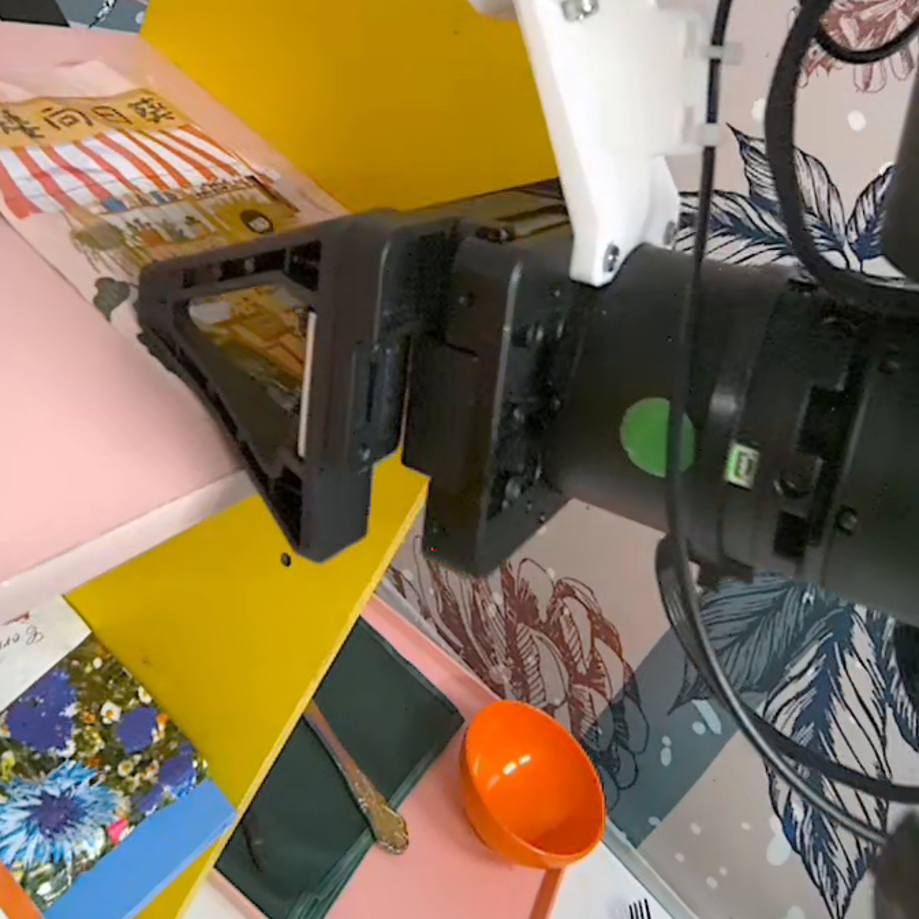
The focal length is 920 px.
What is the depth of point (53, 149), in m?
0.27
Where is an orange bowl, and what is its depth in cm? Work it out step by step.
Pixel: (525, 781)
Edge pixels: (462, 784), (600, 784)
Span in the image = 600 − 462 = 138 px
Actual span ≈ 10.1 cm
Depth = focal length × actual span ÷ span in the image = 920 × 10.1 ÷ 138 = 67.3 cm
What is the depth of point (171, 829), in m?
0.41
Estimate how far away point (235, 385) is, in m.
0.21
